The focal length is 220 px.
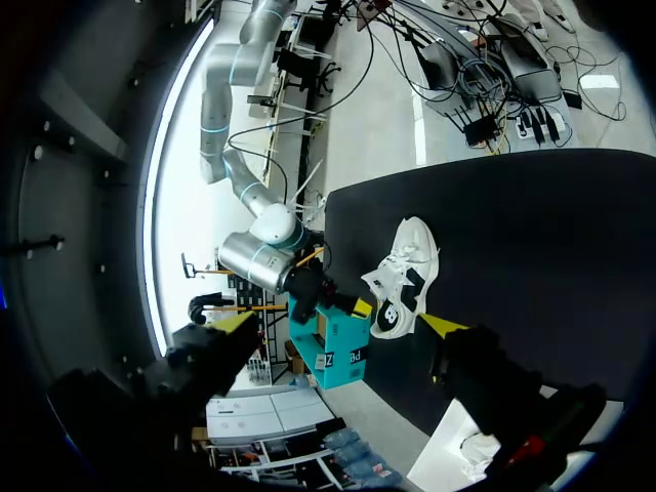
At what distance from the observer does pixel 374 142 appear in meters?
1.870

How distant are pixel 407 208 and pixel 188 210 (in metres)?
3.146

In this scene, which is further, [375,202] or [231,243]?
[375,202]

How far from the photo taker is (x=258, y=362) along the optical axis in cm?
302.4

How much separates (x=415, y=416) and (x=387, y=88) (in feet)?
7.564

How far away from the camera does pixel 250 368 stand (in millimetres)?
2946

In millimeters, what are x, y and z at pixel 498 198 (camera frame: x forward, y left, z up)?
(304, -303, 78)

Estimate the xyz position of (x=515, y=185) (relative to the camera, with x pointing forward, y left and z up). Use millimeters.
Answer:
(270, -322, 99)

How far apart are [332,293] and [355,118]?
7.539 feet

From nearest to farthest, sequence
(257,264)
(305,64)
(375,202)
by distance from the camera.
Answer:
(257,264) → (375,202) → (305,64)

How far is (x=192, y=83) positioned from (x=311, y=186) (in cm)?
285.1

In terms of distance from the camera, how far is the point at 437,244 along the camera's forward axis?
0.440m

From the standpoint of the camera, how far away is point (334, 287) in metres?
0.448

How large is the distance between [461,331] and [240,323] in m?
0.095

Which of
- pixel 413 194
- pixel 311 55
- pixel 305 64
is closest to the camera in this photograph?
pixel 413 194

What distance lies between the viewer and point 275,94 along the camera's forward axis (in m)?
2.762

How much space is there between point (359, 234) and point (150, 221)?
297.2cm

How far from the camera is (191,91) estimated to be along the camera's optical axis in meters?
2.300

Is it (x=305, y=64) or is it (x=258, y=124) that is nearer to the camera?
(x=305, y=64)

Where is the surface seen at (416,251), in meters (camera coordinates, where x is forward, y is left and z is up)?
(0.422, -0.173, -0.022)

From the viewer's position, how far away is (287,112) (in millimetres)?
3034

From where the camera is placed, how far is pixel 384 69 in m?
1.638

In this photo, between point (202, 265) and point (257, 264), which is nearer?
point (257, 264)
